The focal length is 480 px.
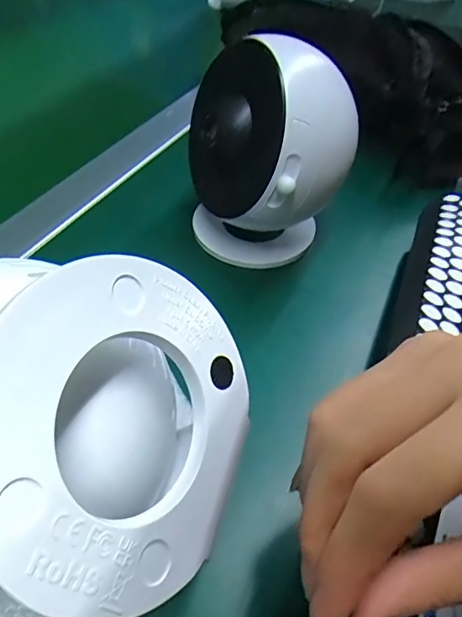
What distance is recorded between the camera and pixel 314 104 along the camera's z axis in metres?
0.283

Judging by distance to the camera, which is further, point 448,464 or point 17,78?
point 17,78

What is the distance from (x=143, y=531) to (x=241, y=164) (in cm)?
20.8

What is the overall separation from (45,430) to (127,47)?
1.078 m

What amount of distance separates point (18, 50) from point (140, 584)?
1264 millimetres

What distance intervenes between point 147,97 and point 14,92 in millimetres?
353

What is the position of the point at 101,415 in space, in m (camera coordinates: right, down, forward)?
(-0.035, 0.029, 0.129)

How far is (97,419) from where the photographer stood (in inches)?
5.03

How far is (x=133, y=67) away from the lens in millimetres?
1037

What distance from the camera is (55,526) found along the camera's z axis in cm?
10.2

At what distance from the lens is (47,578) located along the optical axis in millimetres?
99

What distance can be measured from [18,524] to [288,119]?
20.9 centimetres

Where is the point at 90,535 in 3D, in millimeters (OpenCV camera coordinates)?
(-31, 50, 107)

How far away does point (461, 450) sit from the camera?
0.375 feet

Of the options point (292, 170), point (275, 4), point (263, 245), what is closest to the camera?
point (292, 170)

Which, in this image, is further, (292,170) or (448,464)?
(292,170)

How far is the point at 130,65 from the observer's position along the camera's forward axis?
1.037m

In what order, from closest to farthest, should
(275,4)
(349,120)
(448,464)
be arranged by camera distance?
(448,464), (349,120), (275,4)

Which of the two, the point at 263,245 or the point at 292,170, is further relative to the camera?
the point at 263,245

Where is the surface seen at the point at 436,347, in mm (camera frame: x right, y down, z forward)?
(59, 11, 139)

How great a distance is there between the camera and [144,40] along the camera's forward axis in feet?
3.205

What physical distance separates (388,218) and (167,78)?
0.817 metres

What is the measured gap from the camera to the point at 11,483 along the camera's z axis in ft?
0.316
